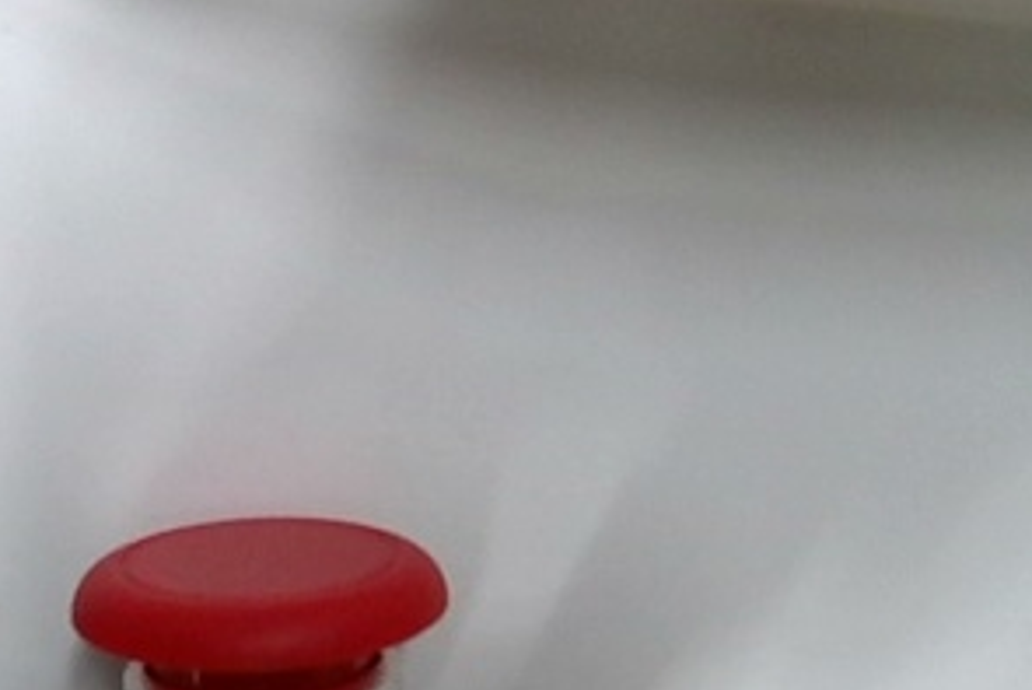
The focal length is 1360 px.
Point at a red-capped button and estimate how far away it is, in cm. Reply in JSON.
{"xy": [239, 600], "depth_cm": 14.8}
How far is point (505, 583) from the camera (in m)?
0.177
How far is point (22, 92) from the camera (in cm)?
15.9
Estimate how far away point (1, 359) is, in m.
0.164
